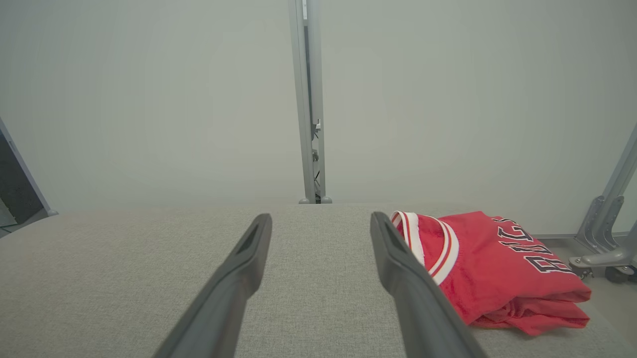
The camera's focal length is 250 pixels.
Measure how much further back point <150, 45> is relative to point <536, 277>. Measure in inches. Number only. 16.0
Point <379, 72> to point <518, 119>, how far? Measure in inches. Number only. 16.9
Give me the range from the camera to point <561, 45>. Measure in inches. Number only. 23.8
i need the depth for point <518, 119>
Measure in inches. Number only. 27.4
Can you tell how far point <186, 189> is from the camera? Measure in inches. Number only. 32.7
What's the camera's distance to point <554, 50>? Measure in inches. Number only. 24.1
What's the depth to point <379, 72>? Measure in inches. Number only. 26.4
